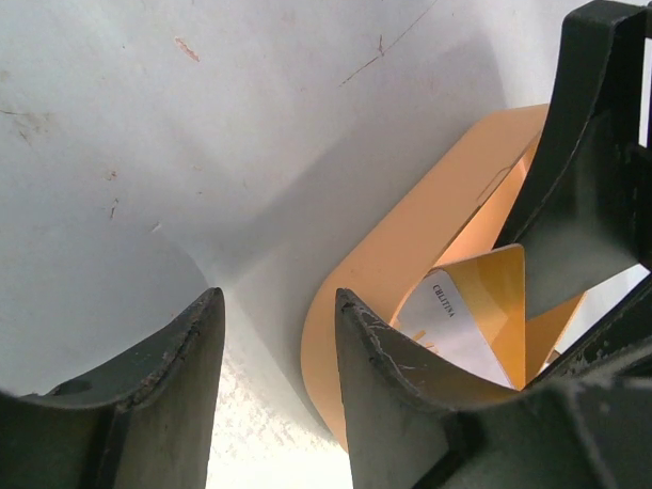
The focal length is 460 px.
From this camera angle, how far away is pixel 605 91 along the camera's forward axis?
0.138 m

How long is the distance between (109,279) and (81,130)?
0.137ft

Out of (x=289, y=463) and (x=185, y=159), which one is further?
(x=289, y=463)

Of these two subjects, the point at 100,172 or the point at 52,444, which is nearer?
the point at 52,444

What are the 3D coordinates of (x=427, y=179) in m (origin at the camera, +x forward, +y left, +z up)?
(0.198, -0.042, 0.027)

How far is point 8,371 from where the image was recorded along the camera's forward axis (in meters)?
0.111

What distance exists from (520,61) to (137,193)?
23.1 centimetres

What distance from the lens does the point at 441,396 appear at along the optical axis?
6.6 cm

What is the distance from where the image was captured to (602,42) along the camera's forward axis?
133mm

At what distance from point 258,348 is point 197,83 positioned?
0.303 feet

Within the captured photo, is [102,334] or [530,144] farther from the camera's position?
[530,144]

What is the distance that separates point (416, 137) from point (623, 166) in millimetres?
81

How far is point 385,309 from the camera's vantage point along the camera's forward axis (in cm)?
14.9

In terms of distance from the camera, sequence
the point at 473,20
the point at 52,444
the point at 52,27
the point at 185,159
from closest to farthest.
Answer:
the point at 52,444, the point at 52,27, the point at 185,159, the point at 473,20

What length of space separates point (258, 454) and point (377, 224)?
0.103 m

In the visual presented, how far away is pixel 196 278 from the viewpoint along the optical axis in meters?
0.145

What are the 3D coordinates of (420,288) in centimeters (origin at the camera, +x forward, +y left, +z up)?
(16.2, -3.2, -1.5)

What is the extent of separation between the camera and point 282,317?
17.0 cm

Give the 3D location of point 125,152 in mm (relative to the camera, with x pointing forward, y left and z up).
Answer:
(125, 57, 26)

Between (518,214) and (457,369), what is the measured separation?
9.6cm

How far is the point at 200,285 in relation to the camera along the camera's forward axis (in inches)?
5.74

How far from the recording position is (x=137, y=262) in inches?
5.15

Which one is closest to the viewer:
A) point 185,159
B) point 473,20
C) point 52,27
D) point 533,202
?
point 52,27
